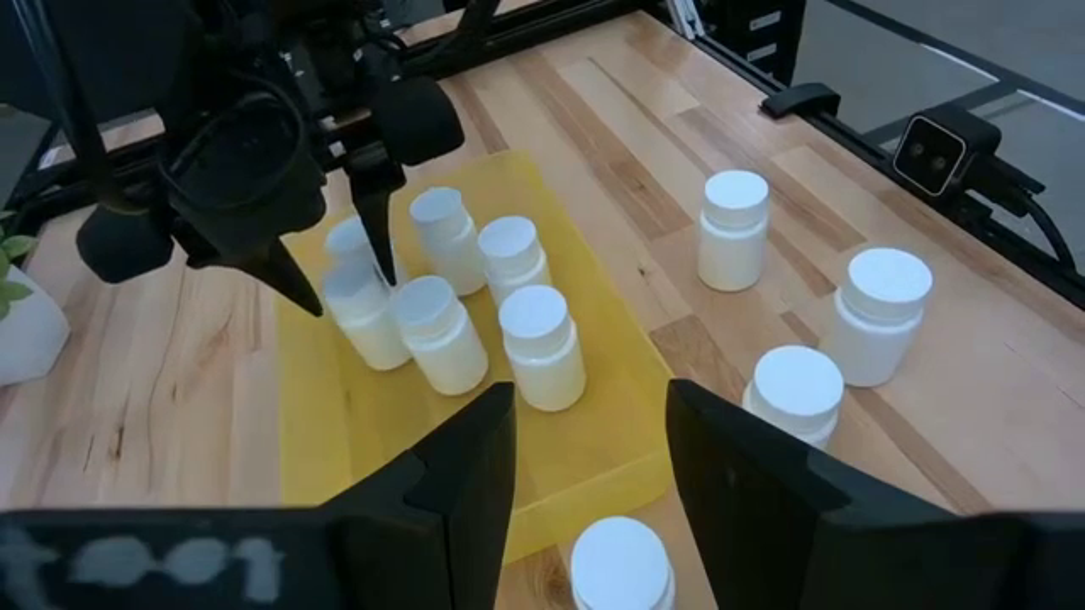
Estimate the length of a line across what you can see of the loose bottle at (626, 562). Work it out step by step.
Real size ≈ 3.6 cm
Edges: (570, 562), (670, 562)
Size in pixels = 670 - 570 = 100 px
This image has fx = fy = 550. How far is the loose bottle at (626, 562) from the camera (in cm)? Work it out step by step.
Distance = focal length × real size / size in pixels = 550 × 3.6 / 100 = 19.8 cm
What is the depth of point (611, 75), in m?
0.57
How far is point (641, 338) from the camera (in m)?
0.27
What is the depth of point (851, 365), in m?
0.29
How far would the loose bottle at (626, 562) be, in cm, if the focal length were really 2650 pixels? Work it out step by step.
Distance = focal length × real size / size in pixels = 2650 × 3.6 / 100 = 95.4 cm
